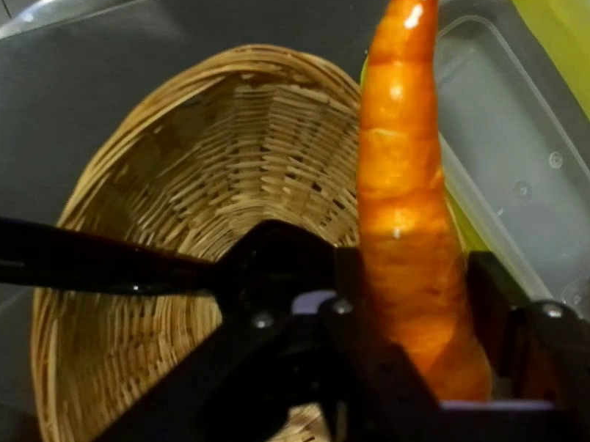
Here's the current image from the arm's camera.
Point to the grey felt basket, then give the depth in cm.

no grey felt basket in view

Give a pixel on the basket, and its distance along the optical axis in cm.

[268, 141], 24 cm

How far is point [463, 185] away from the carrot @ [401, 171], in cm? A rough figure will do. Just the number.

9

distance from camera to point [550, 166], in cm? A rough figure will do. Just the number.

30

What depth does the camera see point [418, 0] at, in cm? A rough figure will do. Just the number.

14

